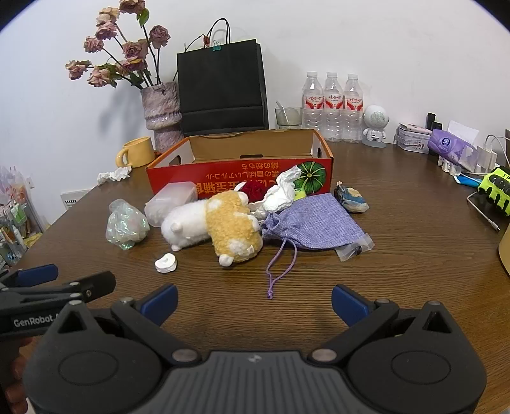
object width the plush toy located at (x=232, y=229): 6cm
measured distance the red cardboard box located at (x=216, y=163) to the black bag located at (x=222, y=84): 37cm
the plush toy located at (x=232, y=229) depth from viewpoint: 26cm
